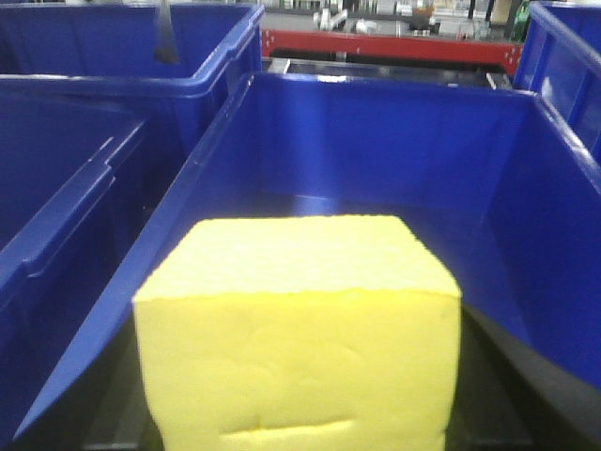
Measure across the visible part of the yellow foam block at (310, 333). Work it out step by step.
Physical size ≈ 5.4 cm
Edges: (137, 333), (458, 333)
Size in the image = 458 − 137 = 321 px
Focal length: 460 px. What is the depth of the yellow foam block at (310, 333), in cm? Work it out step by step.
Depth = focal length × physical size ÷ size in the image = 460 × 5.4 ÷ 321 = 7.7 cm
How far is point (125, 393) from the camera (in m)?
0.081
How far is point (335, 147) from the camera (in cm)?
60.5
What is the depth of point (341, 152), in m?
0.609
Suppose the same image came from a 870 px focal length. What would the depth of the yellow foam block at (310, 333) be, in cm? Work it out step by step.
Depth = focal length × physical size ÷ size in the image = 870 × 5.4 ÷ 321 = 14.6 cm
